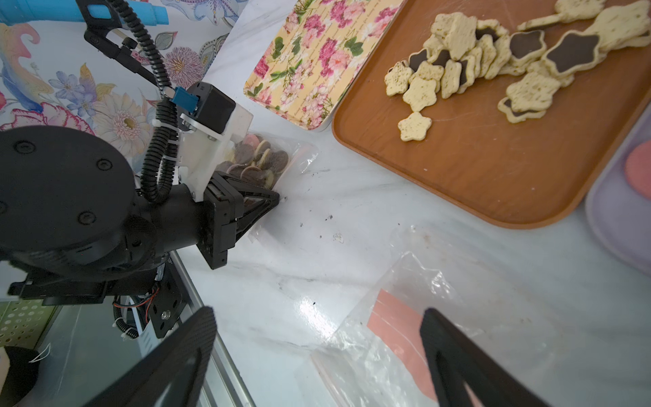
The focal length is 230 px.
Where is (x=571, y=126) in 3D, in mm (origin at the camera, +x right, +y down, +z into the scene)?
(189, -47, 169)

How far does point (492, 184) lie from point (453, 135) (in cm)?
5.3

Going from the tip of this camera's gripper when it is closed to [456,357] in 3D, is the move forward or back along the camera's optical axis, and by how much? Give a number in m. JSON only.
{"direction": "back", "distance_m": 0.021}

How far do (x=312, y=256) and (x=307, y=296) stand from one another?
3.8 cm

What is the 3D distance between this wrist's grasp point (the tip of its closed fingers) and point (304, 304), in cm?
15.4

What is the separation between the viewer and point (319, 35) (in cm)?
35.8

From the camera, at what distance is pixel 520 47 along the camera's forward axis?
7.50 inches

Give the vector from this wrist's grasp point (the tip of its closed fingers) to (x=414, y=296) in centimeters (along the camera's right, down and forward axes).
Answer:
(8.0, 2.8, 9.5)

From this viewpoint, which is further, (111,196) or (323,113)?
(323,113)

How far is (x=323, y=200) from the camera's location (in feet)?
0.873

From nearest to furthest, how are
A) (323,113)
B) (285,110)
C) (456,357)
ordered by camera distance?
(456,357) → (323,113) → (285,110)

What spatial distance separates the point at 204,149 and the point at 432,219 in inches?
8.08

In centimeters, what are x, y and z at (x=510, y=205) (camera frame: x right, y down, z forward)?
(14.7, 0.8, 17.4)

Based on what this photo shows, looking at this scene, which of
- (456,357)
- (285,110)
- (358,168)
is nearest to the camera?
(456,357)

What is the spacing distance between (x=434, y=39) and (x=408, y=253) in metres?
0.201

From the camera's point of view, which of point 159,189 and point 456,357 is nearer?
point 456,357

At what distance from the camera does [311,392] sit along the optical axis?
209 millimetres

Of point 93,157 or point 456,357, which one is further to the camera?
point 93,157

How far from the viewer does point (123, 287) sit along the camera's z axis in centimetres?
33.7

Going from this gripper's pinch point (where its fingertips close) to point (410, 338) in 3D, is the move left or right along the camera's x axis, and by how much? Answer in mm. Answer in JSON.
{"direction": "right", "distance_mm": 73}

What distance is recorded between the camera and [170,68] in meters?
0.548

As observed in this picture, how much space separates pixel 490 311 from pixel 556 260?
0.175 ft

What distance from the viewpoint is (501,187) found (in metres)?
0.180

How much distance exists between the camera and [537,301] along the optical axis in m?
0.153

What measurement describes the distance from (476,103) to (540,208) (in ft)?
0.326

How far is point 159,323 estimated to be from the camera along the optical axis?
0.338 meters

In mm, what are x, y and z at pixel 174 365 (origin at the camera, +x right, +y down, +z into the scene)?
(-45, 50, 71)
